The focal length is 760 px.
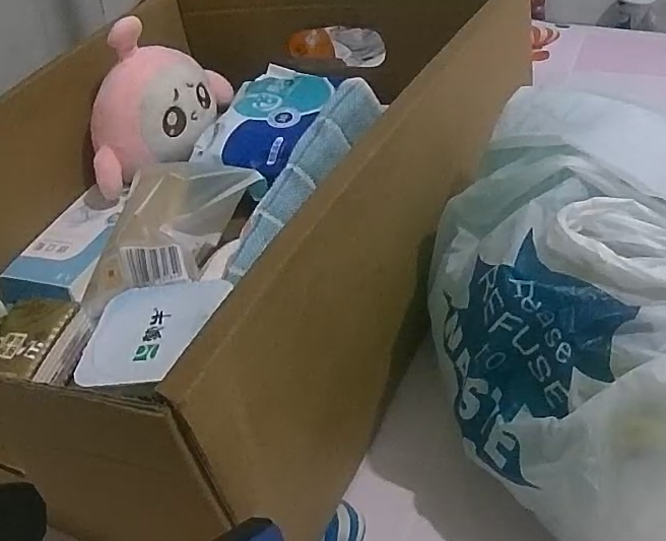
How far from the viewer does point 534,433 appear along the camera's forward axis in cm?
24.4

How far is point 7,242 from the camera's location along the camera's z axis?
0.501 metres

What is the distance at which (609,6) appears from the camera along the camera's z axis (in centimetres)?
167.3

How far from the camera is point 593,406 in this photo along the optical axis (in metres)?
0.227

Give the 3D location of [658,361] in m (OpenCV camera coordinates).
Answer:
(0.100, 0.027, 0.217)

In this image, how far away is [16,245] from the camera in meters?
0.509

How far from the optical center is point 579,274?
0.244 meters

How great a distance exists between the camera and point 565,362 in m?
0.243

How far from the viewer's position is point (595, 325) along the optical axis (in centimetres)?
23.9

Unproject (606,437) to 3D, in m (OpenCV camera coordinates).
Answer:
(0.086, 0.053, 0.223)

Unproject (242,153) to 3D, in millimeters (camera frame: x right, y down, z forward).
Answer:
(-62, -78, 499)

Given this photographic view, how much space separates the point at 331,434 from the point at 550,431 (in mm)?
103

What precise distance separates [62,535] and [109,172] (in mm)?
284

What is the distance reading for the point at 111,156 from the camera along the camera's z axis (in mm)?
544

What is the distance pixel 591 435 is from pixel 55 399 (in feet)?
0.577
